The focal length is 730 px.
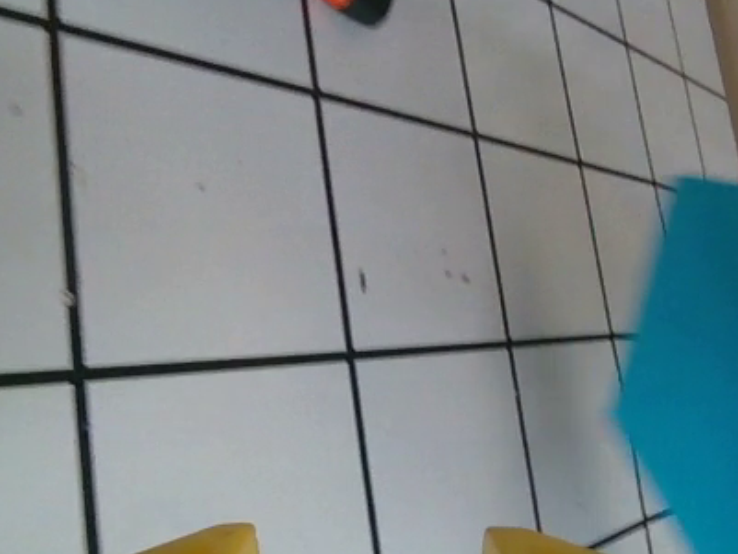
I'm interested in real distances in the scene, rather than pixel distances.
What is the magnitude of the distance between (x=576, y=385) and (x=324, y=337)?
0.550 feet

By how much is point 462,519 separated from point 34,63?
219 mm

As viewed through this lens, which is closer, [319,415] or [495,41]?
[319,415]

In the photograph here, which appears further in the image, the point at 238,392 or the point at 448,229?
the point at 448,229

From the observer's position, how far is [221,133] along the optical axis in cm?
24.2

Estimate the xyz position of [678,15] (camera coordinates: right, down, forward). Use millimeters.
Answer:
(252, -213, 600)

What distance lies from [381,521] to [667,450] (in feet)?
0.354

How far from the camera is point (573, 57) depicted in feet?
1.456

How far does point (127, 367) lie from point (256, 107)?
10.4cm

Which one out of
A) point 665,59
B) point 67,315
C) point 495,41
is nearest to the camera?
point 67,315

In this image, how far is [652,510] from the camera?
39.5 cm

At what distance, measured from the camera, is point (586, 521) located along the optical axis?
34.7cm

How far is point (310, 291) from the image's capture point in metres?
0.254

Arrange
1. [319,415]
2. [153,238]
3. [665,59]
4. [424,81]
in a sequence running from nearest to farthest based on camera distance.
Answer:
[153,238] → [319,415] → [424,81] → [665,59]

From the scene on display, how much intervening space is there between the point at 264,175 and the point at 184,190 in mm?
33

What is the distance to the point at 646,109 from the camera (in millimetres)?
511

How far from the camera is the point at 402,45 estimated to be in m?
0.323

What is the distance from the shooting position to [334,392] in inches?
9.95

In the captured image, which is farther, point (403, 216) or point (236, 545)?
point (403, 216)

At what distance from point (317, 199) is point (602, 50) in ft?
0.969

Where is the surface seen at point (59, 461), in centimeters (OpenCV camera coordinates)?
(-7.9, 4.7, 18.2)

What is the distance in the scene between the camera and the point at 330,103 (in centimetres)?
28.3

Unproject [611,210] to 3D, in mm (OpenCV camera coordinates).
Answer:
(145, -39, 438)
